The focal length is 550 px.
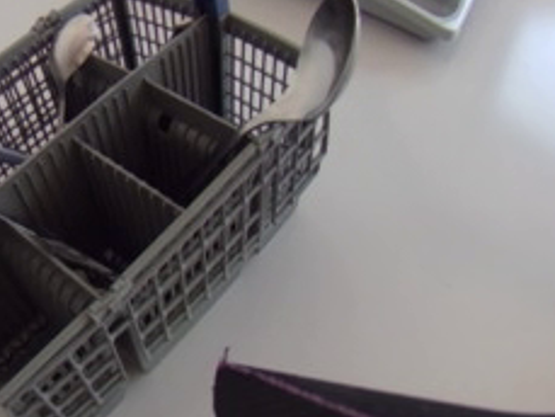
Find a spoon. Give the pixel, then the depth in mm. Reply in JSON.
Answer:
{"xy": [325, 44], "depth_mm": 213}

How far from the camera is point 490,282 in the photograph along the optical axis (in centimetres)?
34.7

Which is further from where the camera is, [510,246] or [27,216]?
[510,246]

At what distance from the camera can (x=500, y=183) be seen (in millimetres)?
395

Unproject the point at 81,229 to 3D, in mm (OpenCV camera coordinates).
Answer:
(-101, 11, 271)

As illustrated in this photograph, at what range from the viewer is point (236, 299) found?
1.058ft

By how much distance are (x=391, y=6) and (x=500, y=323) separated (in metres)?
0.268

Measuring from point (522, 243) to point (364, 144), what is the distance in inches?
5.37

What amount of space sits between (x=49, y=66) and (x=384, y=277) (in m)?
0.234

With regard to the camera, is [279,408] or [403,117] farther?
[403,117]

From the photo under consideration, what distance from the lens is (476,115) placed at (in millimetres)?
432

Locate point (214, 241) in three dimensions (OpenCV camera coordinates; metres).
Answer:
(-0.028, 0.015, 0.247)

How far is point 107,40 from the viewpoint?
0.320 meters

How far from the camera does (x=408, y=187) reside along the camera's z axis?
1.255ft

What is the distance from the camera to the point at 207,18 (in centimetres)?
28.5

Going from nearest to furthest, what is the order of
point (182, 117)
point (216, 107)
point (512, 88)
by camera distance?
point (182, 117)
point (216, 107)
point (512, 88)

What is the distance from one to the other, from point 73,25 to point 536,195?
34.5 cm

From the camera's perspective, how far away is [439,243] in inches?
14.16
